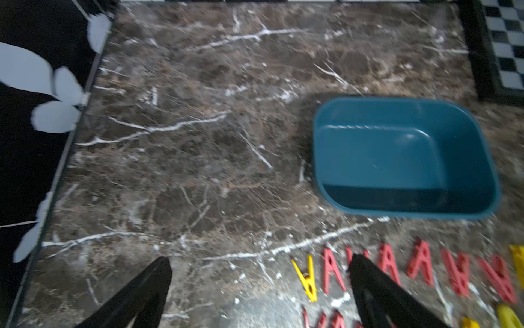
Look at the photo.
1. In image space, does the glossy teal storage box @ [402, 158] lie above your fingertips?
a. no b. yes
b
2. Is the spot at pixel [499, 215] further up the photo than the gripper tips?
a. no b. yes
b
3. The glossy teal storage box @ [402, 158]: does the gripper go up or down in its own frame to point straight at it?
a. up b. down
b
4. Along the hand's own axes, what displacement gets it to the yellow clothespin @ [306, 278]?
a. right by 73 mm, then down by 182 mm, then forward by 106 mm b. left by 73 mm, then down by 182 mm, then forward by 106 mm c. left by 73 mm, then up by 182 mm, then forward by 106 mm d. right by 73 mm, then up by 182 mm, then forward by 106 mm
a
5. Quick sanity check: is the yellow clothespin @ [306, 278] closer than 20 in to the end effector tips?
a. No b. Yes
b
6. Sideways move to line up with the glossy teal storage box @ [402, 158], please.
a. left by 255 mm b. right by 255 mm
b
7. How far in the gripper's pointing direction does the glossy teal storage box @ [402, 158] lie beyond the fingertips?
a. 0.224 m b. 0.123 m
a
